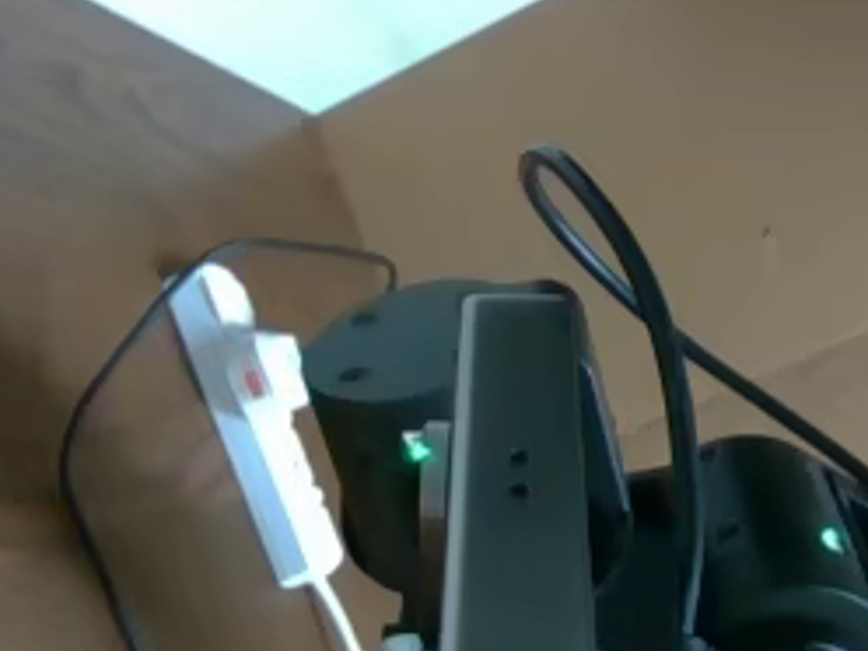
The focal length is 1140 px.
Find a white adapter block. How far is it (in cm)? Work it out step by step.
Position in the image: (239, 358)
Edges: (207, 264), (331, 573)
Size in the image = √((331 − 207)² + (573 − 264)²) = 333 px
True size ≈ 20.9 cm
Distance = focal length × true size / size in the image = 1140 × 20.9 / 333 = 71.5 cm
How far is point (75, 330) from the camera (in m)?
0.60
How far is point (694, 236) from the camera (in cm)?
102.7
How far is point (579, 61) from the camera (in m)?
1.05
